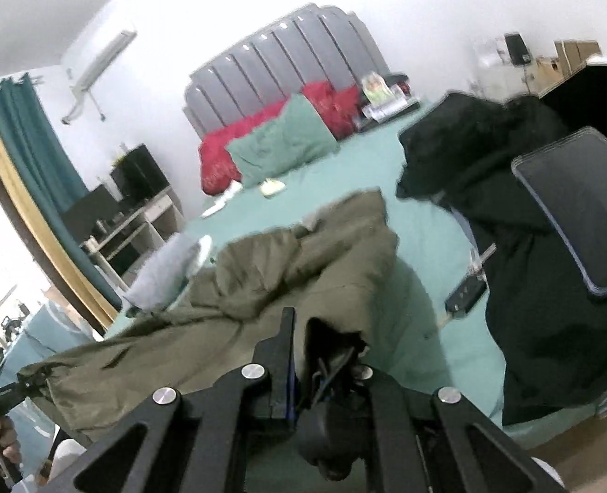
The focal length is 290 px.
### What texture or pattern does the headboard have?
The grey headboard has padded vertical panels separated by grooves.

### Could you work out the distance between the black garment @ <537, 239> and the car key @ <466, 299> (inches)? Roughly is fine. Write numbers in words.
Five inches.

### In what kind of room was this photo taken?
It was taken in a bedroom with white walls.

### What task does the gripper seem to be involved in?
It seems to be handling or folding an olive-brown garment.

